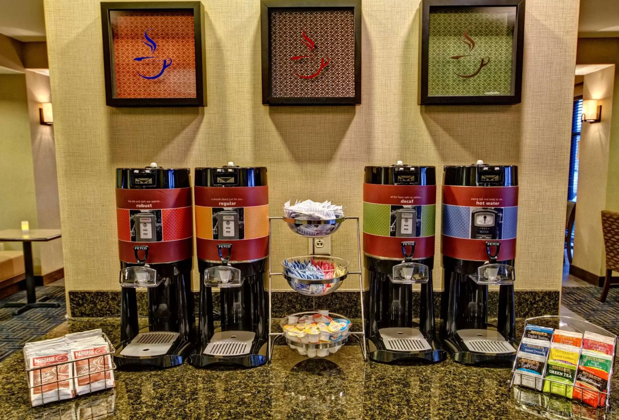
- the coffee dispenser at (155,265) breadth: 0.19 metres
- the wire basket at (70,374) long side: 0.21 metres
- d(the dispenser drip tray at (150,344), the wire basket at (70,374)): 0.24 metres
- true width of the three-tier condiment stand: 0.27 metres
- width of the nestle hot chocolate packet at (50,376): 0.11 metres
